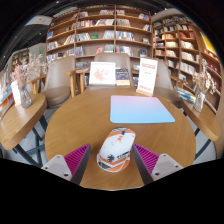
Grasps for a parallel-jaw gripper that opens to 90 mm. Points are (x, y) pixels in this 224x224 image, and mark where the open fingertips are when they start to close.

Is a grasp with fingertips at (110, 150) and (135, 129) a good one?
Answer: No

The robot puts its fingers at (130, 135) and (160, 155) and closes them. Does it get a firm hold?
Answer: No

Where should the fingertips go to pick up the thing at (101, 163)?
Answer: [[95, 148], [135, 151]]

